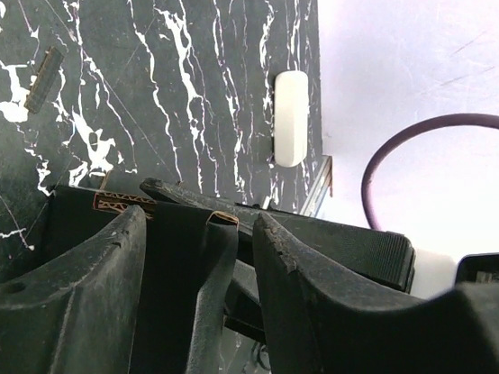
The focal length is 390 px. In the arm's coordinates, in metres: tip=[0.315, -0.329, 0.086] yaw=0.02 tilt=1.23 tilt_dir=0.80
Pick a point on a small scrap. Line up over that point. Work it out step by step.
Small scrap: pixel (53, 57)
Where the gripper would land: (63, 196)
Gap right in the image ≈ -0.004 m
Gap up in the image ≈ 0.062 m
Image right, in the arm's axes = (cos(yaw), sin(yaw)) = (cos(0.02), sin(0.02)) = (1.000, 0.020)
Image up, in the arm's axes = (-sin(yaw), cos(yaw)) = (-0.020, 1.000)
Move = gap right * image right + gap up * image up = -0.004 * (1.000, 0.020) + 0.062 * (-0.020, 1.000) = (-0.005, 0.062) m
Goal = tip + move = (0.315, -0.329) + (-0.005, 0.062) = (0.310, -0.267) m
Length of the move = sqrt((-0.005)^2 + 0.062^2) = 0.062 m
Lined up before the move (within 0.02 m)? 0.062 >= 0.02, so no
